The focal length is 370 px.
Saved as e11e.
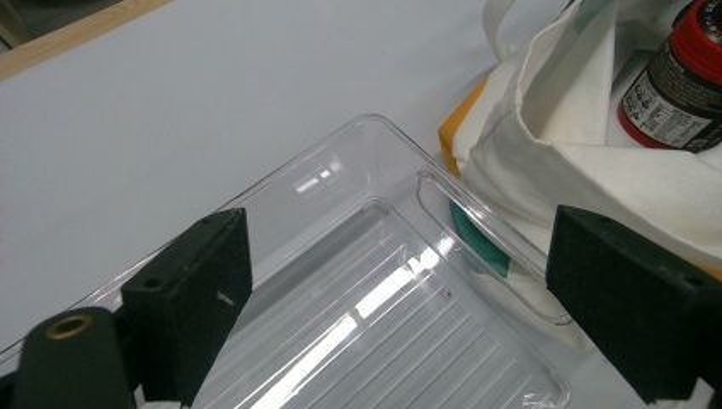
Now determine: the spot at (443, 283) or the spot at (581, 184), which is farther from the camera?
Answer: The spot at (443, 283) is more distant.
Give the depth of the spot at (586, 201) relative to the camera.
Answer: Roughly 6.0 inches.
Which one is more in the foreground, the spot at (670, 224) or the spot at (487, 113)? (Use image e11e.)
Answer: The spot at (670, 224) is closest.
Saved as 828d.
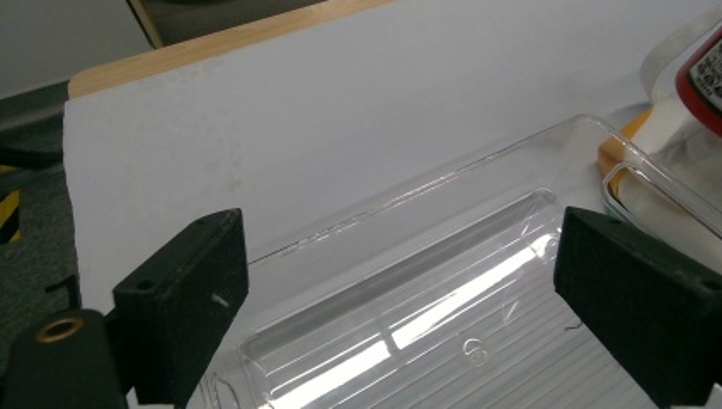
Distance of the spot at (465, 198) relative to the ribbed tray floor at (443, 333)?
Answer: approx 4.2 inches
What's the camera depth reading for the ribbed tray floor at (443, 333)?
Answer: Depth: 9.0 inches.
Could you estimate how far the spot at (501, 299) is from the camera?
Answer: Looks like 9.5 inches.
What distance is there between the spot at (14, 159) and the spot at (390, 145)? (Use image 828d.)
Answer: roughly 48.9 inches
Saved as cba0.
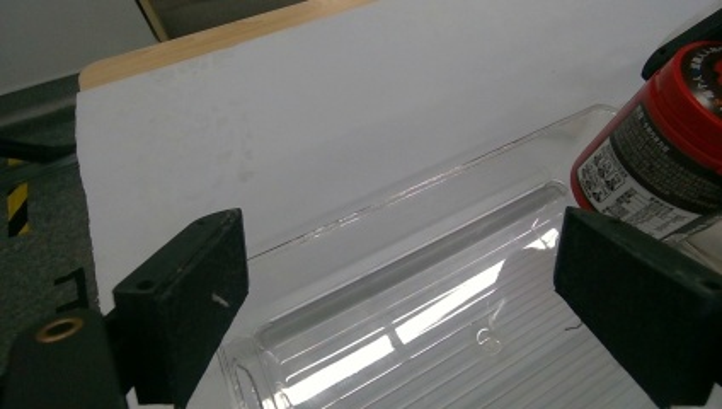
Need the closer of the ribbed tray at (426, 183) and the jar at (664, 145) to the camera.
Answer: It's the jar.
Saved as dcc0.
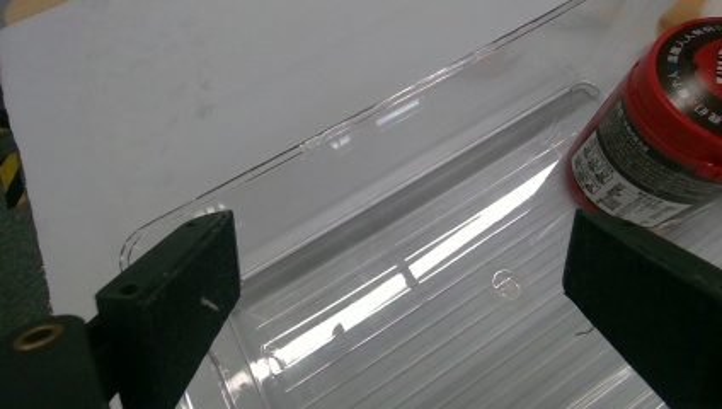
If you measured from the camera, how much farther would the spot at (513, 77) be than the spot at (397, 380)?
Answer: Something like 2.7 inches.
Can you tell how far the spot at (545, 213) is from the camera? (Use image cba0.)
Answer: Approximately 10.7 inches.
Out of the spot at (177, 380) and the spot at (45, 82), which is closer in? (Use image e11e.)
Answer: Going with the spot at (177, 380).
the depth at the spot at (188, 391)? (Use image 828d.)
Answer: Close to 2.8 inches.
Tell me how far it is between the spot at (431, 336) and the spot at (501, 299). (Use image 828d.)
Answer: Best guess: 2.1 inches.
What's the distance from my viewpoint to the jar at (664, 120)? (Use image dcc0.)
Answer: Estimated at 5.2 inches.
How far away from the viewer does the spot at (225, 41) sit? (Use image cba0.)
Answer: Its depth is about 16.7 inches.
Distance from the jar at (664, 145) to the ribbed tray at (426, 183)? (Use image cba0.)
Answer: roughly 6.2 inches
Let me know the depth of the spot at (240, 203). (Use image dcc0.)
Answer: Looks like 8.5 inches.
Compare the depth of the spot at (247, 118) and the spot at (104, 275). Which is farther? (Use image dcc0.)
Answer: It would be the spot at (247, 118).
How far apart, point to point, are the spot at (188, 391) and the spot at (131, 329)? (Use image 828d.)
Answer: About 0.7 inches.
